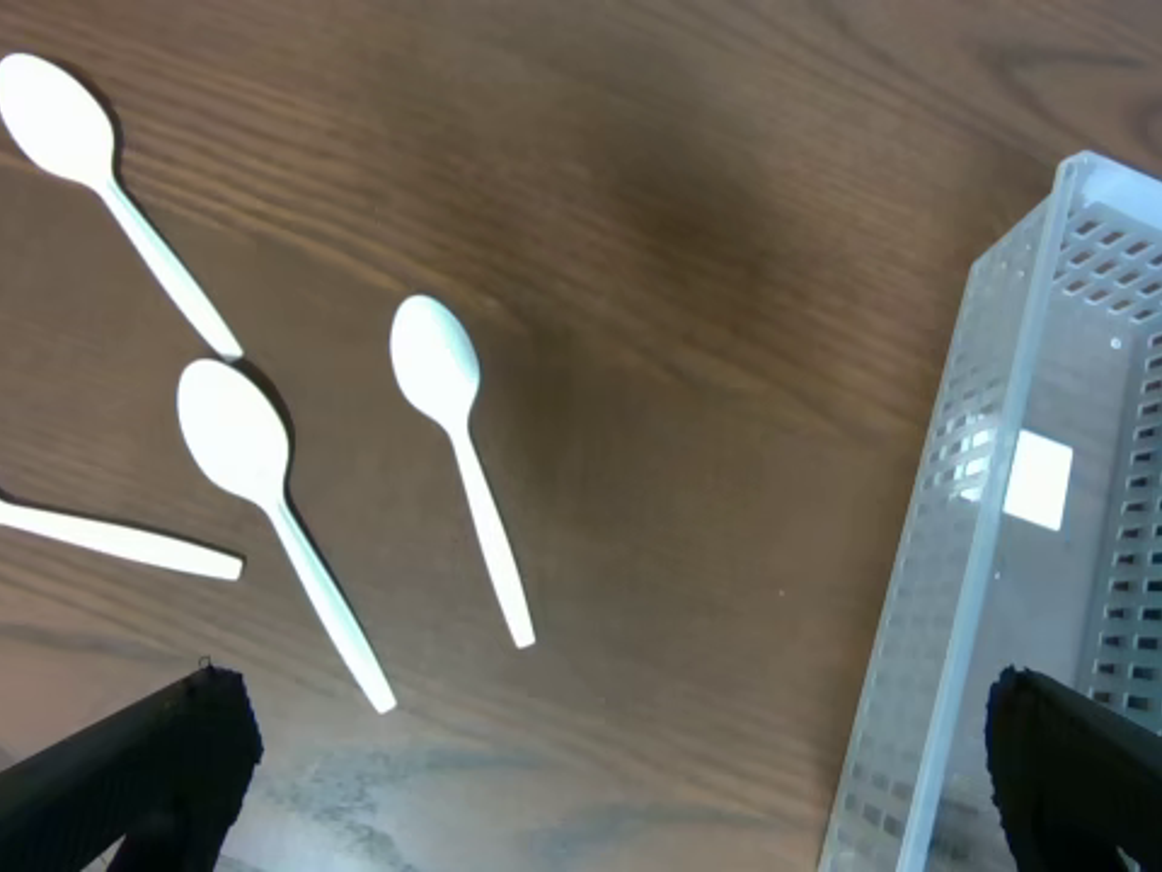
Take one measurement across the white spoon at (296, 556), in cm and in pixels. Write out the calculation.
Actual size: about 16.0 cm
Edges: (198, 361), (363, 690)
Size in pixels = sqrt((363 - 198)^2 + (690 - 361)^2) = 368 px
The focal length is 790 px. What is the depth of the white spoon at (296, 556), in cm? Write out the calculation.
Depth = focal length * actual size / size in pixels = 790 * 16.0 / 368 = 34.3 cm
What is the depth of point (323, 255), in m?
0.368
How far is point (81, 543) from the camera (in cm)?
32.7
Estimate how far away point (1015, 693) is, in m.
0.088
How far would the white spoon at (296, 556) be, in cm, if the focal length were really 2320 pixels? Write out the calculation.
Depth = focal length * actual size / size in pixels = 2320 * 16.0 / 368 = 100.9 cm
